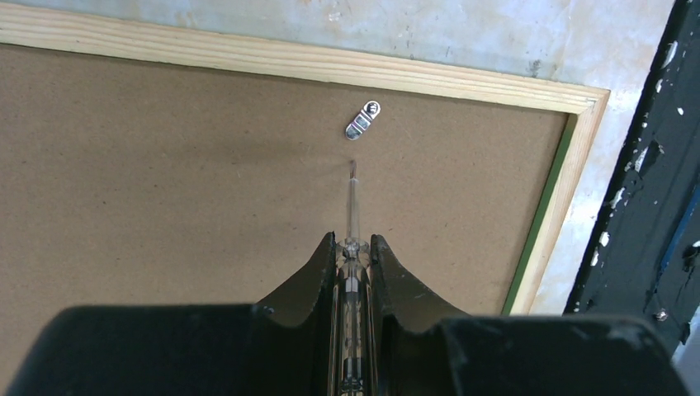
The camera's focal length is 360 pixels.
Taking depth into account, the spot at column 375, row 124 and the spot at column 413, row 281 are 11.2 centimeters apart.
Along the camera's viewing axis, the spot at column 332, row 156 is 19.1 centimeters out.
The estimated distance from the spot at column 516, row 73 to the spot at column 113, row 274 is 25.3 centimeters.
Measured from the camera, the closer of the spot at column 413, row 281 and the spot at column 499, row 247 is the spot at column 413, row 281.
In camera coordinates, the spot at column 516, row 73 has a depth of 20.2 centimeters.
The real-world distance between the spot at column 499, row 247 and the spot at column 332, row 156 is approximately 12.7 centimeters.
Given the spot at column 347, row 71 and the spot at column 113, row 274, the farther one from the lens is the spot at column 113, row 274.
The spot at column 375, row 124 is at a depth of 18.9 centimeters.
